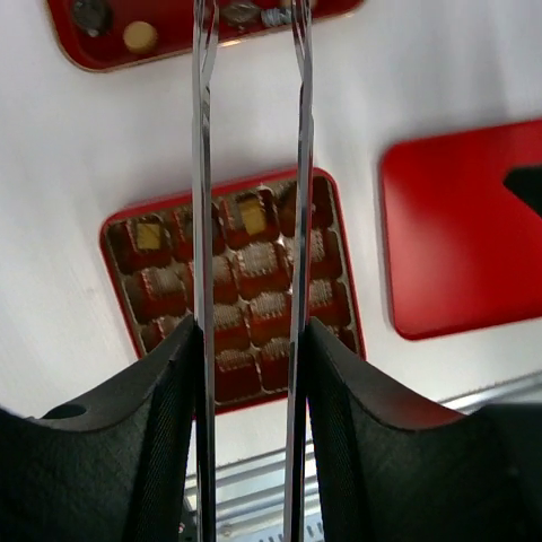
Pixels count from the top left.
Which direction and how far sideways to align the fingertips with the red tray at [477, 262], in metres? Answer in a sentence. Taken left-right from the claw, the red tray at [477, 262] is located 0.207 m to the right.
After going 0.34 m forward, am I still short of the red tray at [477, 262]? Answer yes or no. No.
